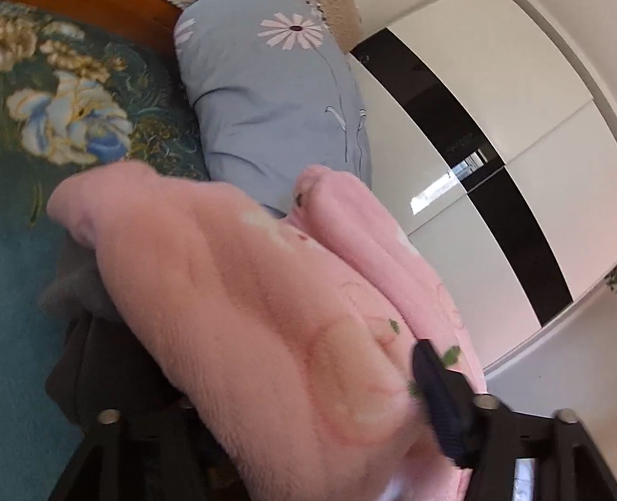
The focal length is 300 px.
| greater camera distance (the point at x=238, y=111, the point at x=528, y=356) | point at x=528, y=356 |
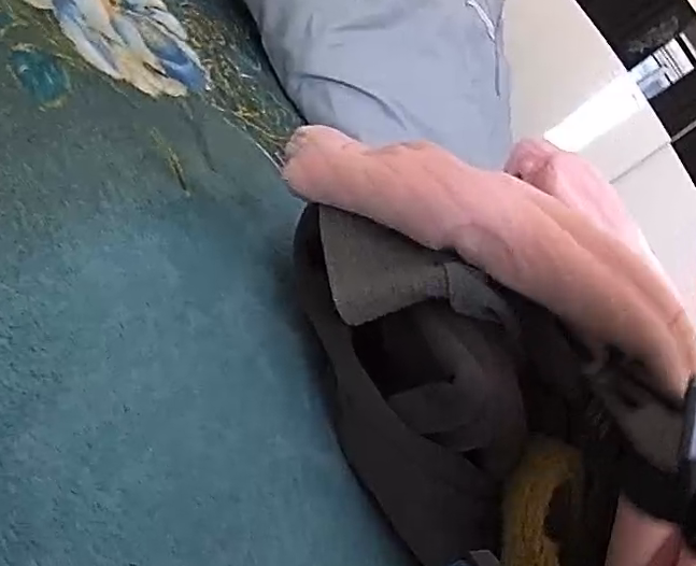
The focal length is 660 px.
| greater camera distance (the point at x=444, y=201, the point at x=275, y=243) | point at x=275, y=243 |
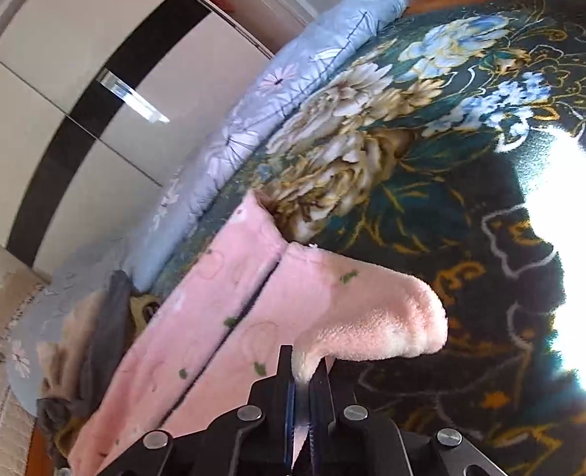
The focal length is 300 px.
| greater camera distance (the point at x=69, y=203, the point at x=376, y=71) | point at x=69, y=203 |
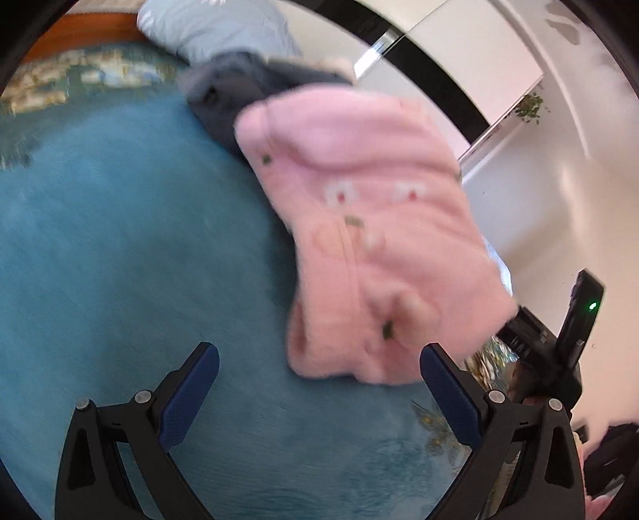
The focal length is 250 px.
| greater camera distance (the point at x=427, y=79, the point at x=243, y=383) | point at x=427, y=79 |
